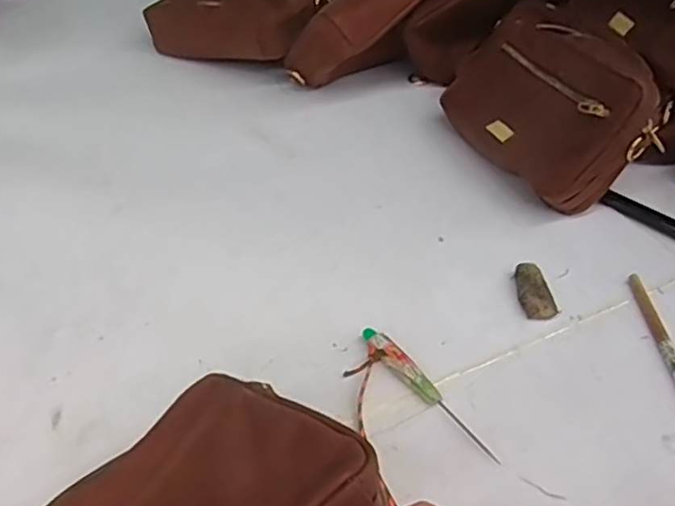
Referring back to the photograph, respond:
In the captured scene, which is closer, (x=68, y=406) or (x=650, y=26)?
(x=68, y=406)

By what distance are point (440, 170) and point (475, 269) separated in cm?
14.4

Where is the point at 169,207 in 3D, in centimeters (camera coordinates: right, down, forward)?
(-14.1, -3.8, 54.3)

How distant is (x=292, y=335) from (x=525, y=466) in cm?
17.0

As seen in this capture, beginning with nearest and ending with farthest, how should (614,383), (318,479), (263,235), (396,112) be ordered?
1. (318,479)
2. (614,383)
3. (263,235)
4. (396,112)

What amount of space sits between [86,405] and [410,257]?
0.855ft

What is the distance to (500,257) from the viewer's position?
0.513 meters

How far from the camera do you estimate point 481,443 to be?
378 mm

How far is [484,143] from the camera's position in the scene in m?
0.609

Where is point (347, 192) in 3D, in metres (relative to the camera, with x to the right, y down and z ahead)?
(0.009, -0.056, 0.589)

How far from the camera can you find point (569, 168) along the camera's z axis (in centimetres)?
53.2

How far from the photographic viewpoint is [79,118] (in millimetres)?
632

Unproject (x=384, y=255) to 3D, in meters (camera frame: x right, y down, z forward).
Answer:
(0.038, 0.002, 0.518)

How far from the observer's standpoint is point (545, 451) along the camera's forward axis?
381mm

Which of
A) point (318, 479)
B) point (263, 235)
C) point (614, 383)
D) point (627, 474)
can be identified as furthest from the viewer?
point (263, 235)

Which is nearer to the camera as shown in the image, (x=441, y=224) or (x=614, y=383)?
(x=614, y=383)

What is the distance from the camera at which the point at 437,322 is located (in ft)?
1.502

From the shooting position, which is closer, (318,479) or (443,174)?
(318,479)

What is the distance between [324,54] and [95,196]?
0.895ft

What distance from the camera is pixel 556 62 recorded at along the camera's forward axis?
0.589 m

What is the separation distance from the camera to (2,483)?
0.350 meters

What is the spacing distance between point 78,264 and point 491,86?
1.344ft

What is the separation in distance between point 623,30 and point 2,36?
0.700 meters
